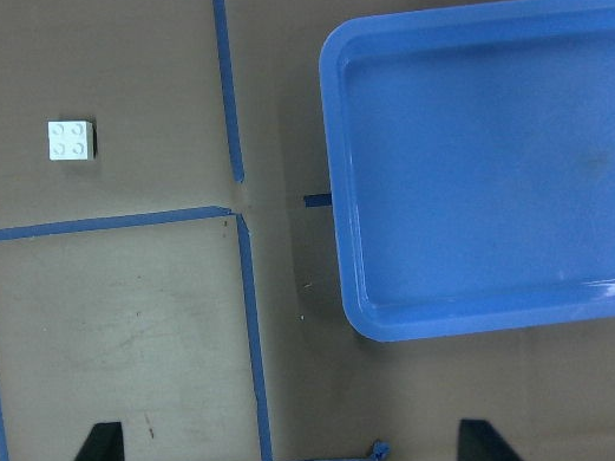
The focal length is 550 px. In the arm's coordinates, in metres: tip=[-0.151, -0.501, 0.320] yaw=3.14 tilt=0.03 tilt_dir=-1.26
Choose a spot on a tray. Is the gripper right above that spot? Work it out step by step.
Tray: pixel (475, 118)
Where the gripper would land: (268, 264)
Gap right in the image ~ 0.180 m
Gap up in the image ~ 0.125 m
Image right, in the arm's axes = (cos(yaw), sin(yaw)) = (cos(3.14), sin(3.14)) = (-1.000, 0.002)
Image up, in the arm's axes = (-sin(yaw), cos(yaw)) = (-0.002, -1.000)
Move = gap right * image right + gap up * image up = 0.180 * (-1.000, 0.002) + 0.125 * (-0.002, -1.000) = (-0.180, -0.125) m
Goal = tip + move = (-0.151, -0.501) + (-0.180, -0.125) = (-0.331, -0.626) m
Distance to move = sqrt((-0.180)**2 + (-0.125)**2) = 0.219 m
Lined up (within 0.02 m)? 0.219 >= 0.02, so no
